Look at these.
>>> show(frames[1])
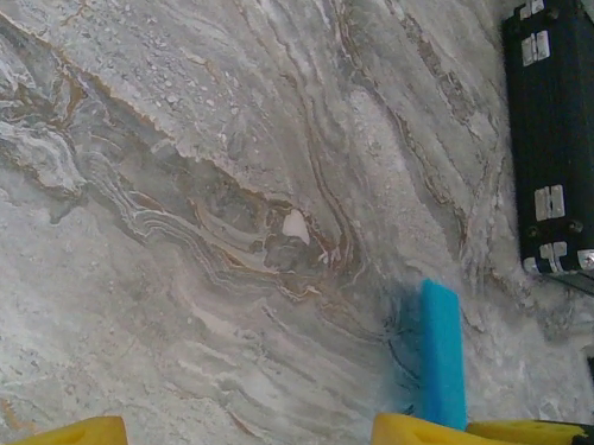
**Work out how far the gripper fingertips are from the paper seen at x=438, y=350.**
25.2 cm.

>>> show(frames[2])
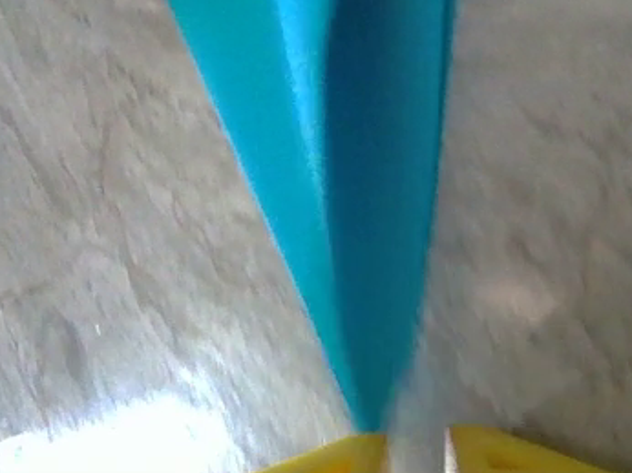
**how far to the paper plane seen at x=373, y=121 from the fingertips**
4.5 cm.

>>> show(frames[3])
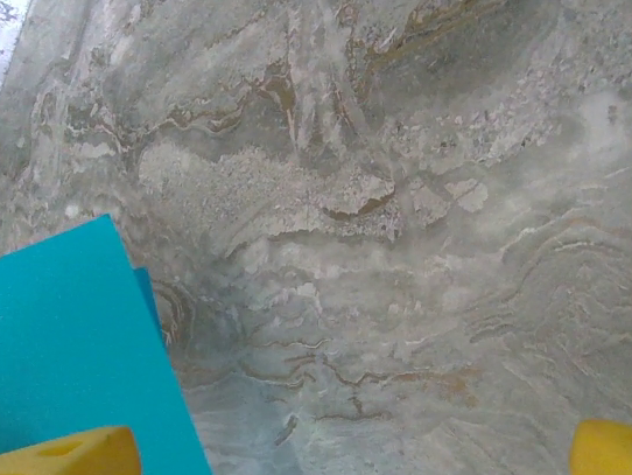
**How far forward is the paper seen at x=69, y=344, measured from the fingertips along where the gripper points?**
8.8 cm.

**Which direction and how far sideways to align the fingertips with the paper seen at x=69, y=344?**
Left 11.7 cm.

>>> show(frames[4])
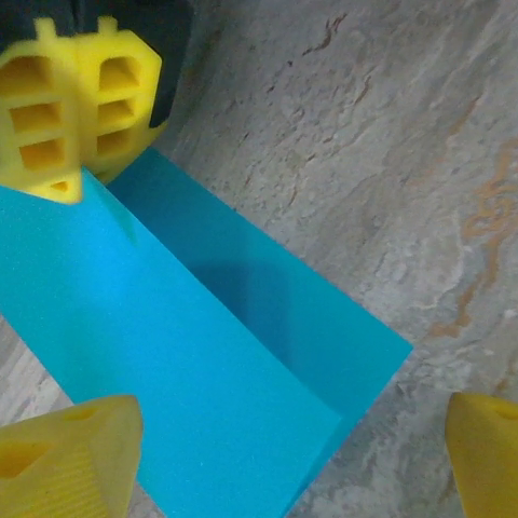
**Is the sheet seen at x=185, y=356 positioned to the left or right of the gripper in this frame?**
Left.

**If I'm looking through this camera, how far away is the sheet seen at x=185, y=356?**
11.1 cm.

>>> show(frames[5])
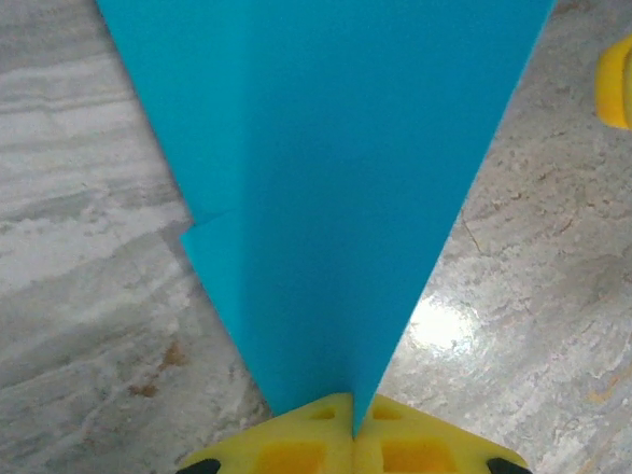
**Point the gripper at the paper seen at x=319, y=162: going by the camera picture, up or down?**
Up.

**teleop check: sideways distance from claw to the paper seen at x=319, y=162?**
Left 0.6 cm.

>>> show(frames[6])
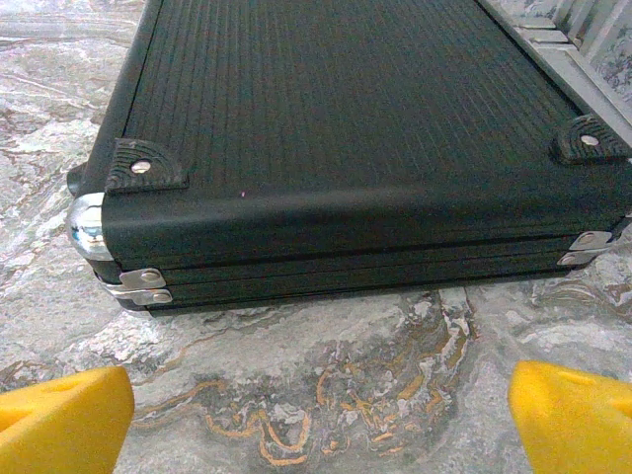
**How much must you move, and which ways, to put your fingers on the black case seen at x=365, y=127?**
Right 1.7 cm; up 4.7 cm; forward 7.9 cm.

